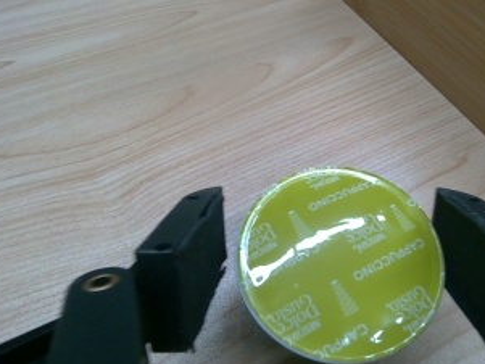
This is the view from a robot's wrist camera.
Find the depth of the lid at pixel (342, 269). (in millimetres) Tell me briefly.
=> The estimated depth of the lid at pixel (342, 269) from the camera is 75 mm.
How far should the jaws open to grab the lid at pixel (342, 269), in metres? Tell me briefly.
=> A gripper closing on the lid at pixel (342, 269) needs an opening of about 0.04 m.
